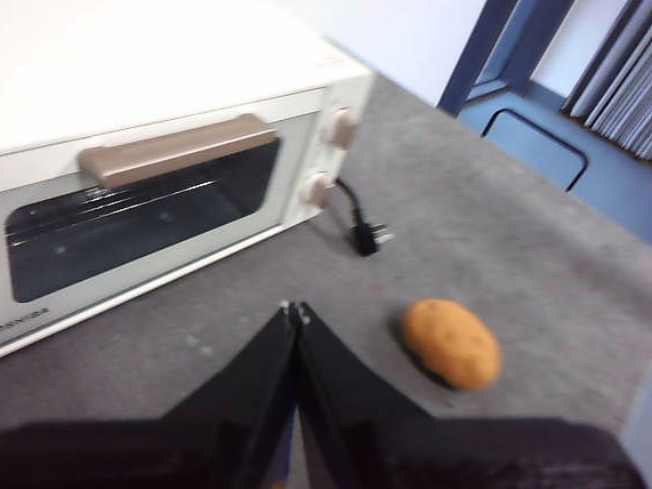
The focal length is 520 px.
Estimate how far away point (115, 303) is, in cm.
42.4
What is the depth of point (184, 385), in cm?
41.6
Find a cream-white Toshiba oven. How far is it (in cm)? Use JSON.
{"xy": [128, 141], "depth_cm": 31.7}
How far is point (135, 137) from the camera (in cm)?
31.9
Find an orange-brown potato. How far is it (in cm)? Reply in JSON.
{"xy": [449, 341], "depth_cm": 46.1}
